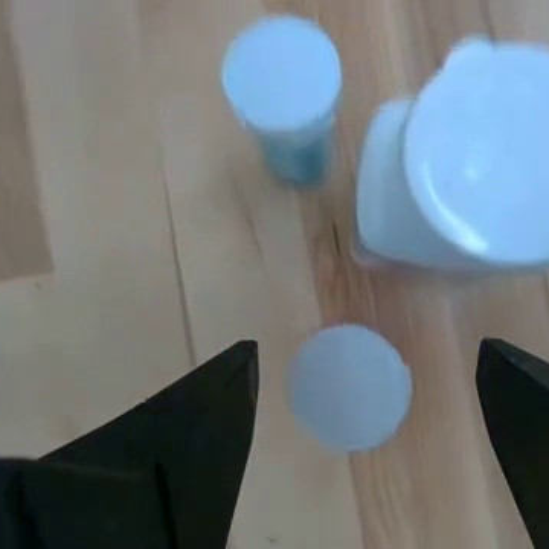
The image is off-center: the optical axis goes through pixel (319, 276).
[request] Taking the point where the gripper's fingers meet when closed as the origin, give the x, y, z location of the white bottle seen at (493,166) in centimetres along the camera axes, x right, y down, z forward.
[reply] 1.8, -3.7, -2.5
